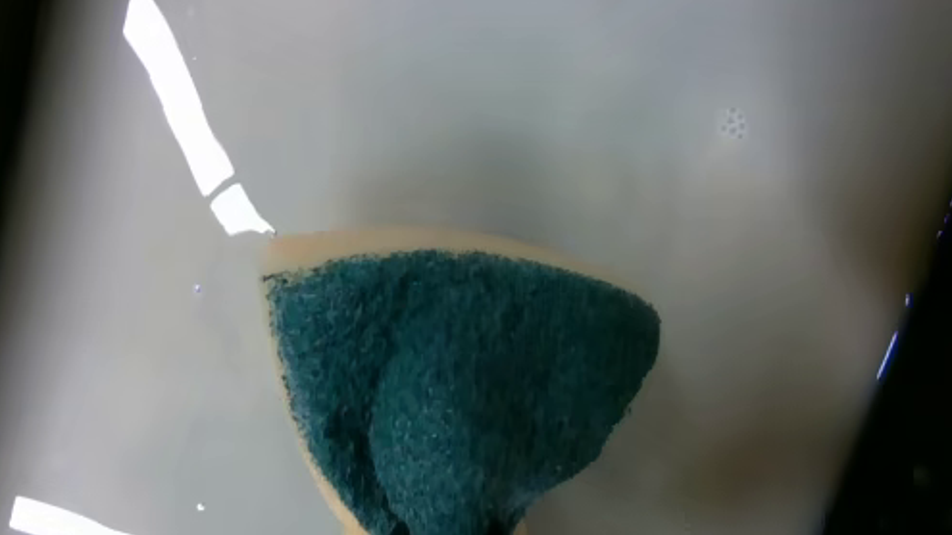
Q: How wide do my fingers need to spread to hold the green sponge (meters)? Format: JSON
A: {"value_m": 0.048}
Q: How much distance separates the camera from the green sponge (meters)? Format: JSON
A: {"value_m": 0.097}
